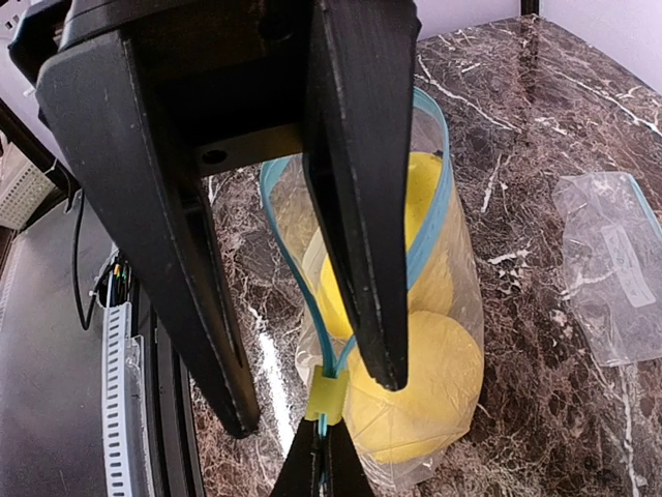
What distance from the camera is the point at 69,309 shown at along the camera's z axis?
0.42 m

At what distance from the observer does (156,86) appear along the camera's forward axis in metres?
0.07

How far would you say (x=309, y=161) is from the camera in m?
0.10

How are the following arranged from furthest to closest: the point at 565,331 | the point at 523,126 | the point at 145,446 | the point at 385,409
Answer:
the point at 523,126 > the point at 145,446 > the point at 565,331 > the point at 385,409

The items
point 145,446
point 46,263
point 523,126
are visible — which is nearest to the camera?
point 145,446

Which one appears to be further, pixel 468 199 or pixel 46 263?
pixel 46 263

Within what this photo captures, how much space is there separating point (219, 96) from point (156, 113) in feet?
0.09

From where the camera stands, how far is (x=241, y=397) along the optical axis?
0.211 feet

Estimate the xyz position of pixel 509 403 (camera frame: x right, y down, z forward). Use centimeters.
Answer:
(14.0, 11.4, 22.1)

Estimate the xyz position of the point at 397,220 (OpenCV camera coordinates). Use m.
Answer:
(0.013, -0.005, 0.061)

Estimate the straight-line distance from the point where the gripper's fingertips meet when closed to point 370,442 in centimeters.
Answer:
6.5

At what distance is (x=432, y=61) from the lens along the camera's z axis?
1.555 feet

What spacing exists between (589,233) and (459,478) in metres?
0.24

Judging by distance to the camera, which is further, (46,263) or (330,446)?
(46,263)

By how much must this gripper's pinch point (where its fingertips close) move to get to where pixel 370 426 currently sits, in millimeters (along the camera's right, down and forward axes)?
(22, 27, 50)

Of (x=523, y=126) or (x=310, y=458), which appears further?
(x=523, y=126)

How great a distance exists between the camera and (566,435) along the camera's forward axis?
0.630ft

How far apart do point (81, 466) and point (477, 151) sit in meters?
0.57

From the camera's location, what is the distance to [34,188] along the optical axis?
605 mm

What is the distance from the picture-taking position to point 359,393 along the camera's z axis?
5.76 inches

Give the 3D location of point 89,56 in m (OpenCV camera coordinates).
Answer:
(-0.040, -0.033, 0.045)

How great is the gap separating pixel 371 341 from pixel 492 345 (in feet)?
0.74

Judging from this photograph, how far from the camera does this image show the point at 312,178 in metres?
0.10

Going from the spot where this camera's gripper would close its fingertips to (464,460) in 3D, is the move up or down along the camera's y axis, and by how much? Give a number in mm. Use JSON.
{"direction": "down", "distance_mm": 100}

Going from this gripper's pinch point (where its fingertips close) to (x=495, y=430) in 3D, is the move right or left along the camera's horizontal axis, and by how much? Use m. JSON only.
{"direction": "right", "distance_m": 0.127}

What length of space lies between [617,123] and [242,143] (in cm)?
46.3

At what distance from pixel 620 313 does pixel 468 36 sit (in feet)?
1.62
